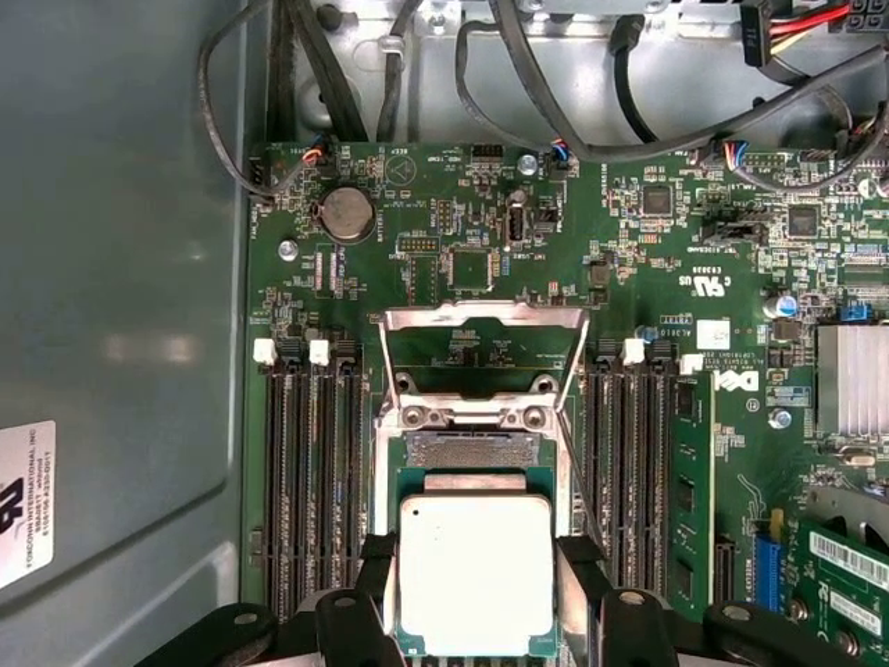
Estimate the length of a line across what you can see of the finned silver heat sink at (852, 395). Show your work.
Real size ~ 4.1 cm
Edge pixels: (852, 325), (852, 434)
Size in the image = 434 - 325 = 109 px
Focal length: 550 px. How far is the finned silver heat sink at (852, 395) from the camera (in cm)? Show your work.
Depth = focal length * real size / size in the image = 550 * 4.1 / 109 = 20.7 cm
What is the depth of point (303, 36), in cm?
22.7
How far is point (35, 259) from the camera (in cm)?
10.9
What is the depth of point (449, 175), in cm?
21.9
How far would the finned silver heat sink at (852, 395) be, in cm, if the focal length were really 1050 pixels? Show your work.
Depth = focal length * real size / size in the image = 1050 * 4.1 / 109 = 39.5 cm
